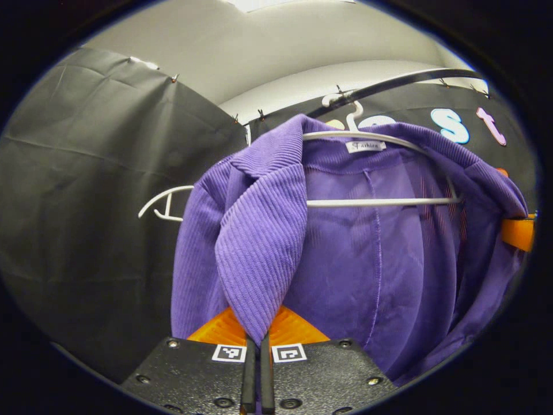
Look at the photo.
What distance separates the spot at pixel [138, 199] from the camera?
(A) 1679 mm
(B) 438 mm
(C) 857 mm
B

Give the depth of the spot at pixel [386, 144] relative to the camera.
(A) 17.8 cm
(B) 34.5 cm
A

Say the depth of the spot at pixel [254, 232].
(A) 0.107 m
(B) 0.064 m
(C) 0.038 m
A

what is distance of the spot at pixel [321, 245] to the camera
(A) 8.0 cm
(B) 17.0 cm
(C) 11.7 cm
B

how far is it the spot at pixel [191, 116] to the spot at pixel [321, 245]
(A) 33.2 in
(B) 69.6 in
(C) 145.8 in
A

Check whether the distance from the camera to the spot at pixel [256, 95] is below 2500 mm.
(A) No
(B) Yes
B

